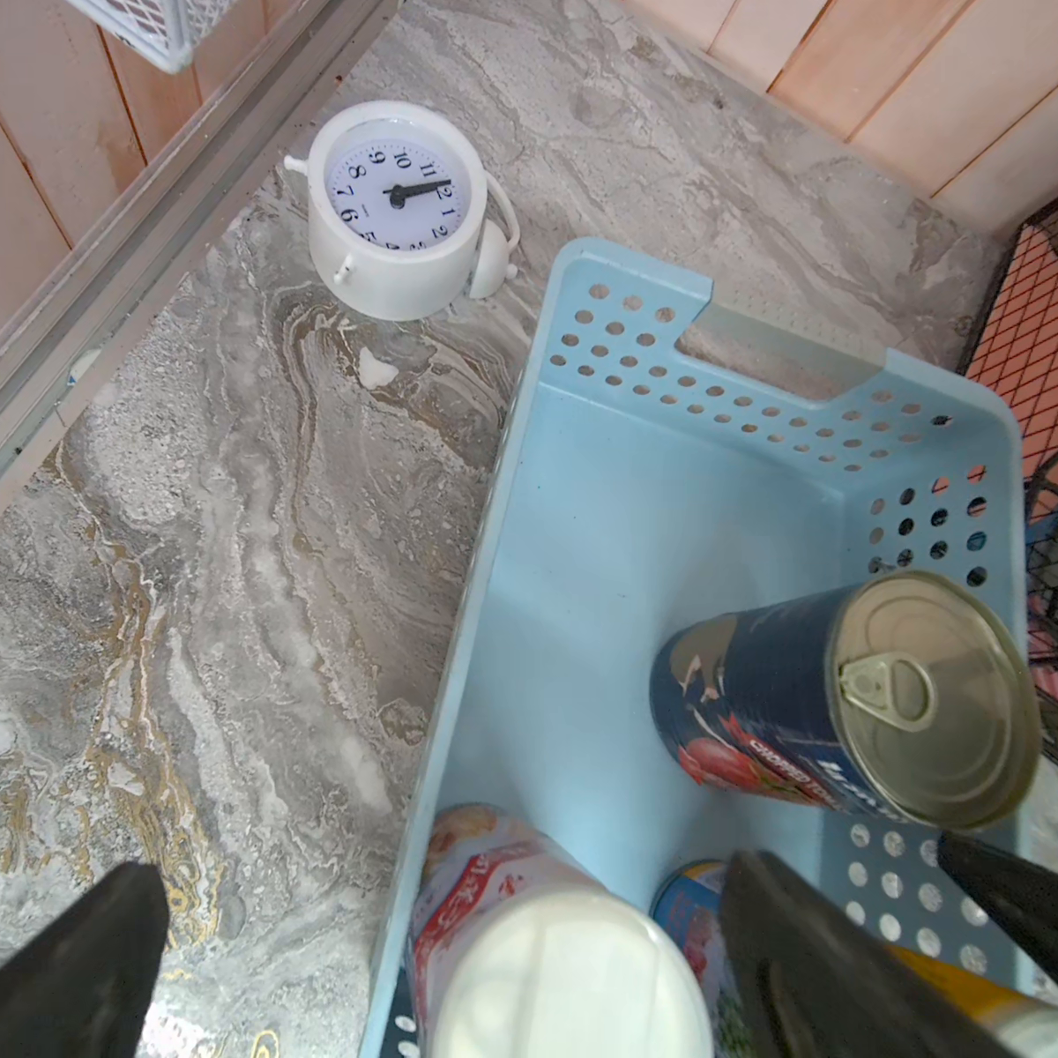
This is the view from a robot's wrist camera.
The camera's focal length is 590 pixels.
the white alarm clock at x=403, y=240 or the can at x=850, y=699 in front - The can
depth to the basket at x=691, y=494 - 30.8 cm
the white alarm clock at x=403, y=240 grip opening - 9.2 cm
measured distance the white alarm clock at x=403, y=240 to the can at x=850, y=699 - 24.6 cm
